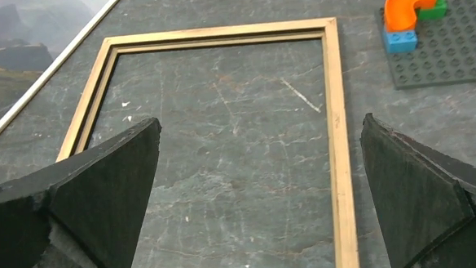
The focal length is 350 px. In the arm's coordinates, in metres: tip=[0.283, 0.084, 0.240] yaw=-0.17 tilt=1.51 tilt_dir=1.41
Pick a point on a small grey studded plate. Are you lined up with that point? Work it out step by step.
Small grey studded plate: at (456, 57)
Spot straight below the gripper: (301, 243)
Error right in the picture: about 0.197 m
Error up in the picture: about 0.196 m
Picture right, in the arm's axes = (cos(yaw), sin(yaw)) = (cos(-0.17), sin(-0.17)) = (0.986, -0.169)
Picture up, in the arm's axes = (-sin(yaw), cos(yaw)) = (0.169, 0.986)
Move = error right * picture right + error up * picture up = 0.197 * (0.986, -0.169) + 0.196 * (0.169, 0.986) = (0.227, 0.160) m
Target = tip + move = (0.283, 0.084) + (0.227, 0.160) = (0.510, 0.244) m
Length of the move = sqrt(0.227^2 + 0.160^2) = 0.278 m
Lined up (within 0.02 m)? 0.278 >= 0.02, so no
